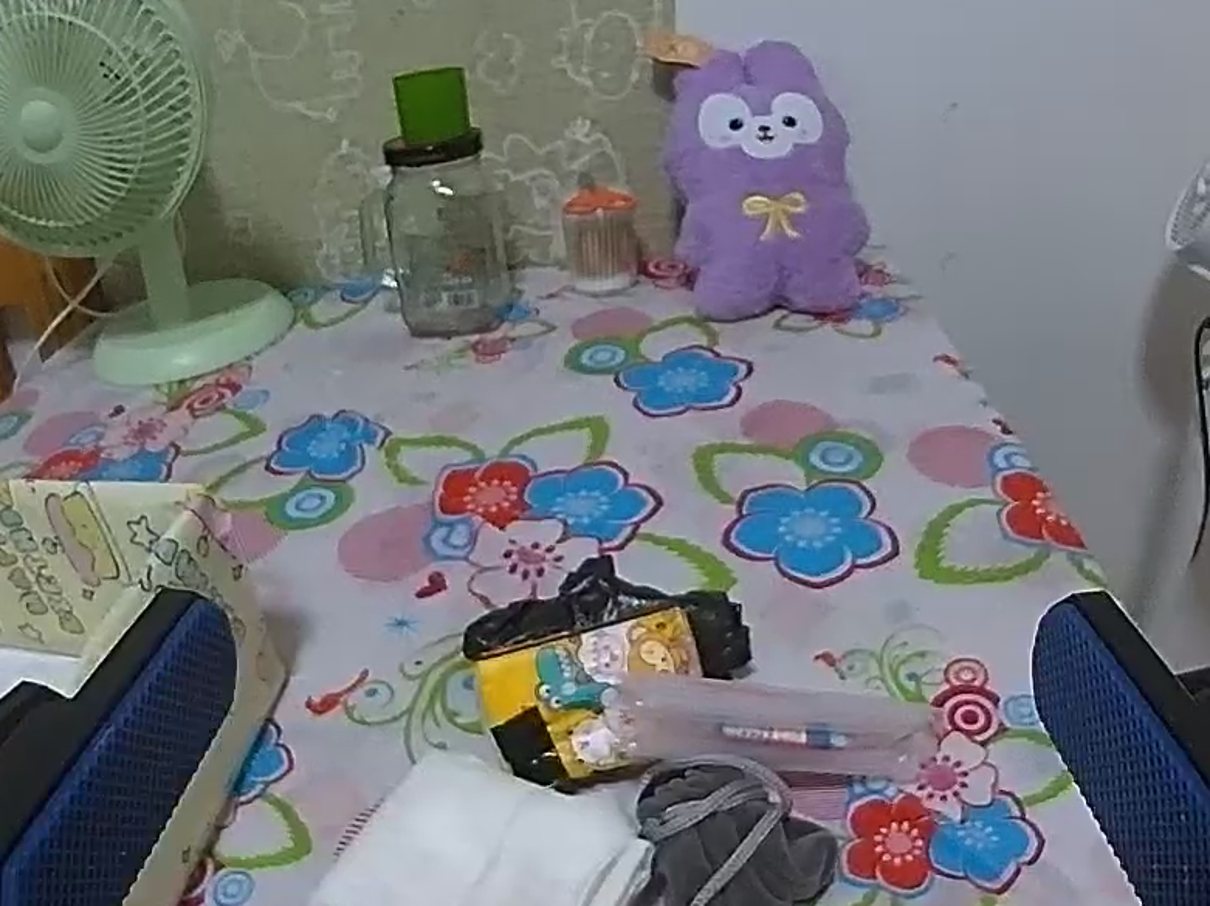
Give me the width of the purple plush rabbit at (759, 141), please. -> 0.121 meters
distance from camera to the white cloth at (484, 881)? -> 0.230 meters
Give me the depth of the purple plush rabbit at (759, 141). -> 0.664 meters
